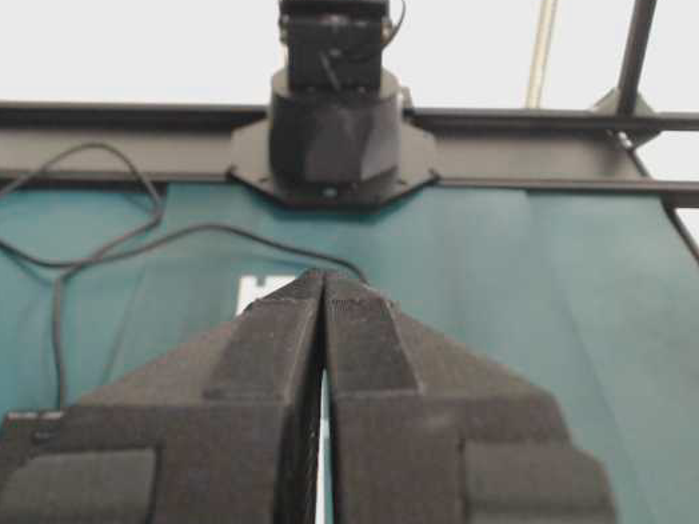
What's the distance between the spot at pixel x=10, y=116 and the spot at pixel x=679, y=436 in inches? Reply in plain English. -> roughly 29.0 inches
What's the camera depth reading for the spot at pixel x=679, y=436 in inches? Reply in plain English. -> It's 21.3 inches away.
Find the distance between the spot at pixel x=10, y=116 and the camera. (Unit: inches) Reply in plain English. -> The depth is 35.8 inches.
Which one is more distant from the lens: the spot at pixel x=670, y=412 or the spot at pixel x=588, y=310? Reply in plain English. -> The spot at pixel x=588, y=310 is the farther one.
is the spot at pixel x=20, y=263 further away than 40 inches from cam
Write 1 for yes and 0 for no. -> 0
